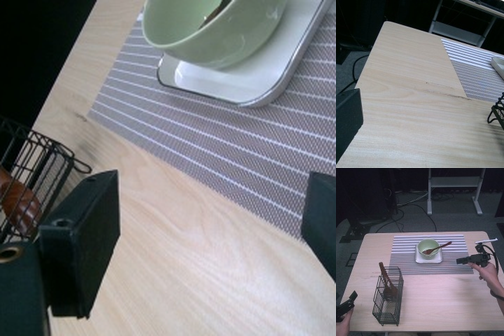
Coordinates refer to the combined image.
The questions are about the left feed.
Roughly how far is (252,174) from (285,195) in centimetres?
3.0

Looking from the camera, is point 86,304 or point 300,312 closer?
point 86,304

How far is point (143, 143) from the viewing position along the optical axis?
12.61 inches

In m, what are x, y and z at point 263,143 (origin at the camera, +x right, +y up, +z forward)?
(0.069, 0.018, 0.216)

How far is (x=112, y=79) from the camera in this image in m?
0.421

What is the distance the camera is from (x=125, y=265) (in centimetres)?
27.9

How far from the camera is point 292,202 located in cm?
18.8

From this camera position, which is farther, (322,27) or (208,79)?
(208,79)

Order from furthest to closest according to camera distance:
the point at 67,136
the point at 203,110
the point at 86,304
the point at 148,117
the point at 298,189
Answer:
1. the point at 67,136
2. the point at 148,117
3. the point at 203,110
4. the point at 298,189
5. the point at 86,304

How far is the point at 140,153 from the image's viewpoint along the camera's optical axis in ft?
1.047

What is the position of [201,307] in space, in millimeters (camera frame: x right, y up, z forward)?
(23, -97, 210)

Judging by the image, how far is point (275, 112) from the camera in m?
0.219

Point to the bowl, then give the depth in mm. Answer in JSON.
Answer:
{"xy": [214, 33], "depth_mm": 198}

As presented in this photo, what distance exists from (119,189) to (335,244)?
261 millimetres

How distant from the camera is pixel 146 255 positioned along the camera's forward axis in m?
0.264

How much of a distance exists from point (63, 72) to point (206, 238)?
1.557ft

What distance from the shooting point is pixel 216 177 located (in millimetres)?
237
